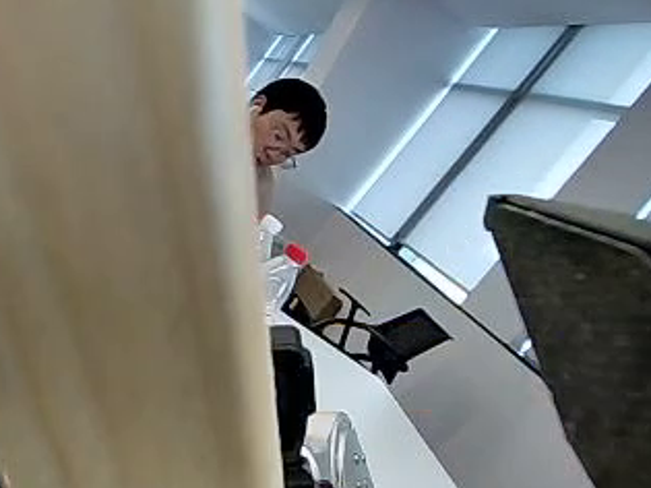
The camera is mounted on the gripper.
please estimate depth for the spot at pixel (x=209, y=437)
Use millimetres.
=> 67 mm
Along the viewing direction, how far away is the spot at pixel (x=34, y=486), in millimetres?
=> 68 mm
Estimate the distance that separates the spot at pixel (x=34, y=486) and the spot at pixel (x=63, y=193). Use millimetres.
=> 38 mm
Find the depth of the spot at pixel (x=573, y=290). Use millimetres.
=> 86 mm
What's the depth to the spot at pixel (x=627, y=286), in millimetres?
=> 76 mm
